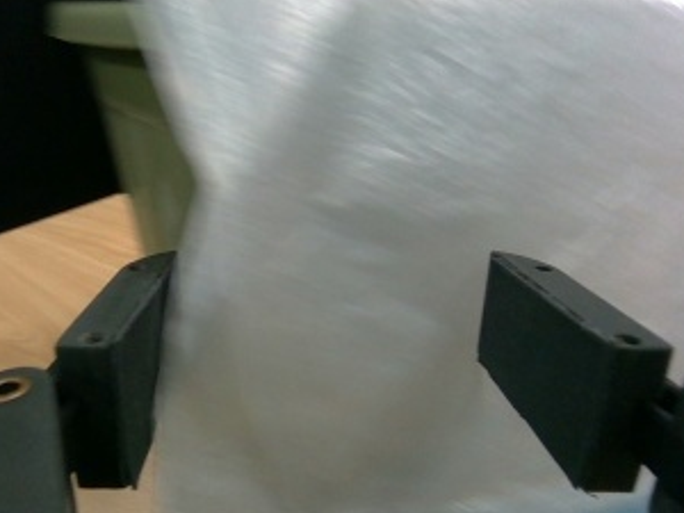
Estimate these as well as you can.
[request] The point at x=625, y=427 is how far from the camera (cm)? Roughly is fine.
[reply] About 7 centimetres.
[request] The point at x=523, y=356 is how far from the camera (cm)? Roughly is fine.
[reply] About 9 centimetres.
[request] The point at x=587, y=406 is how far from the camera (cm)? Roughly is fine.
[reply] About 7 centimetres.
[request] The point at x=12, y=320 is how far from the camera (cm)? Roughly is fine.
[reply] About 33 centimetres.
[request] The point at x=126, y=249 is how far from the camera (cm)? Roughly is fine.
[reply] About 43 centimetres.
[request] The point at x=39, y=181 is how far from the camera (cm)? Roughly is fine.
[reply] About 101 centimetres.
